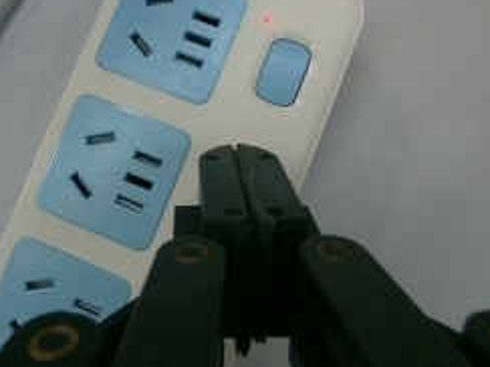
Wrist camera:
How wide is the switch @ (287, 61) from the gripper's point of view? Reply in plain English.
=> I'd estimate 1.1 cm.
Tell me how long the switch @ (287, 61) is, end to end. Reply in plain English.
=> Around 1.8 cm, longest side.
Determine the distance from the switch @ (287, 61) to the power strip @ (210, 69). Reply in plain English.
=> ~2.2 cm
